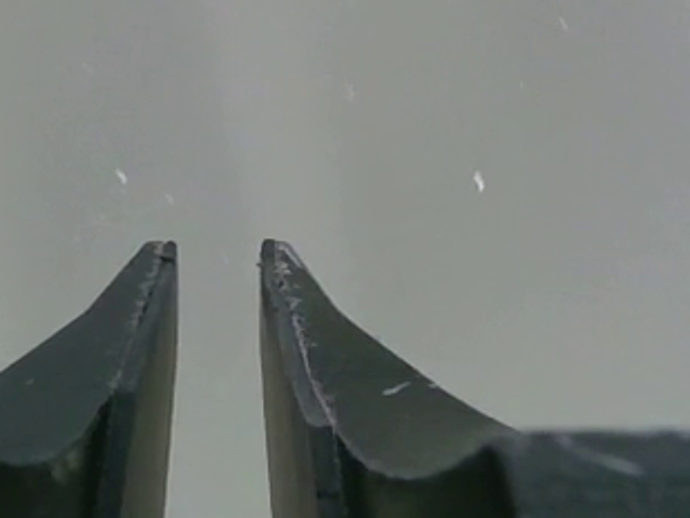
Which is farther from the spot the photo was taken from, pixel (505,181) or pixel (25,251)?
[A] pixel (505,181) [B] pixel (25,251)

[A]

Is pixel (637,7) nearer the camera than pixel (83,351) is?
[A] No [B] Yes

[A]

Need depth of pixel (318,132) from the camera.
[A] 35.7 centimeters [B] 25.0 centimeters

[A]

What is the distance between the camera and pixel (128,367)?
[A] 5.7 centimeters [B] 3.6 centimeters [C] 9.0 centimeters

[C]

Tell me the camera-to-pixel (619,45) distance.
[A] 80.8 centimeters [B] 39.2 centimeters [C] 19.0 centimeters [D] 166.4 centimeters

[B]

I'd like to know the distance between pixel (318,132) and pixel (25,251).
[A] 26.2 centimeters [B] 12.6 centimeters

[B]

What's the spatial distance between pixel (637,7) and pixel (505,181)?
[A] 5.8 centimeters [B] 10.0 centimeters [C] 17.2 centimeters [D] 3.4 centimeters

[B]

